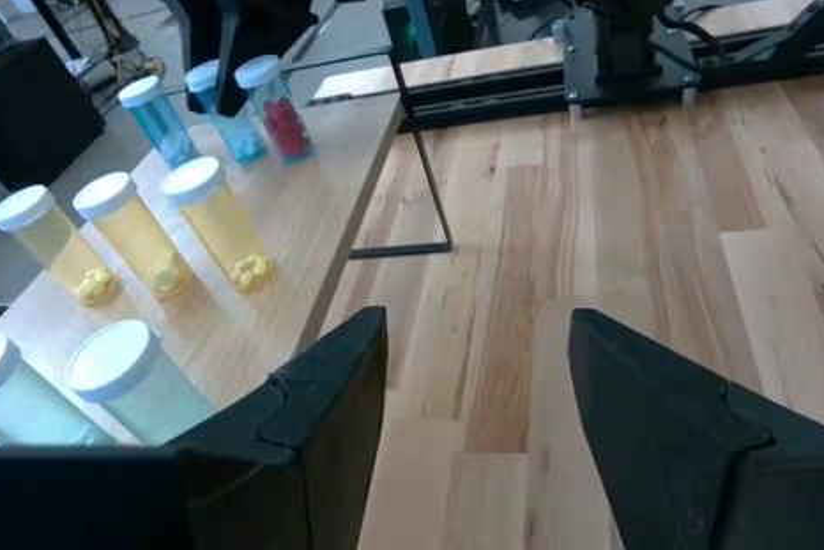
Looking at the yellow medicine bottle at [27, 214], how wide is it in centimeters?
approx. 2.5 centimeters

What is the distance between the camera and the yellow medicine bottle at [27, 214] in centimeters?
approx. 26.7 centimeters

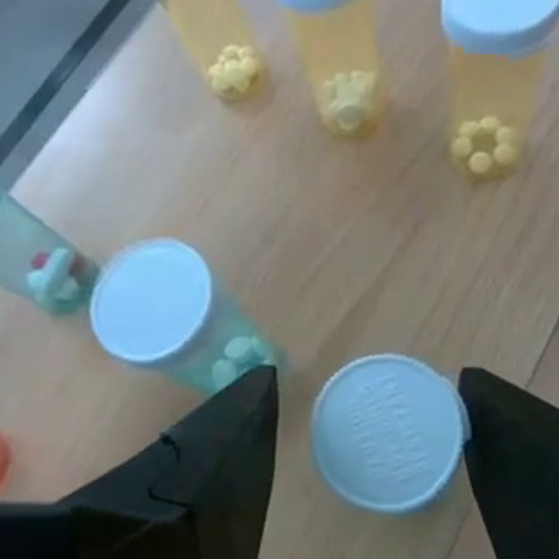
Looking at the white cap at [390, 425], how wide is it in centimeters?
approx. 2.6 centimeters

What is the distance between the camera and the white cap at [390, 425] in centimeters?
approx. 9.5 centimeters

